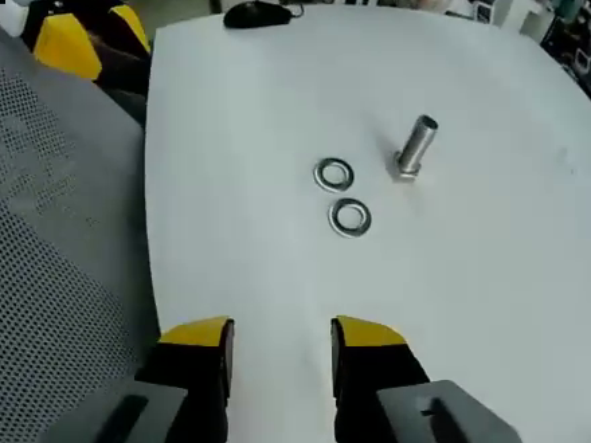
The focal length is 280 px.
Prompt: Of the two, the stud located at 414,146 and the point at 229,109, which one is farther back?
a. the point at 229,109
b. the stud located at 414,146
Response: a. the point at 229,109

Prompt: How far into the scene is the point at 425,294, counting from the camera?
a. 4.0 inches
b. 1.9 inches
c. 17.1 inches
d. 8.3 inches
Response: d. 8.3 inches

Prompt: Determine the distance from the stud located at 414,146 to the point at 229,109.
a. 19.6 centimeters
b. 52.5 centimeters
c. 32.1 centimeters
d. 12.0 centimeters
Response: a. 19.6 centimeters

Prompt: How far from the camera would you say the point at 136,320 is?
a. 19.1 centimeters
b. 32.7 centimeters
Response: a. 19.1 centimeters

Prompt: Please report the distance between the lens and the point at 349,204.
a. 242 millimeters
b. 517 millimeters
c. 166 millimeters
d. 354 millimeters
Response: a. 242 millimeters

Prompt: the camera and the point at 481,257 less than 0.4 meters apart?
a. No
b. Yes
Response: b. Yes

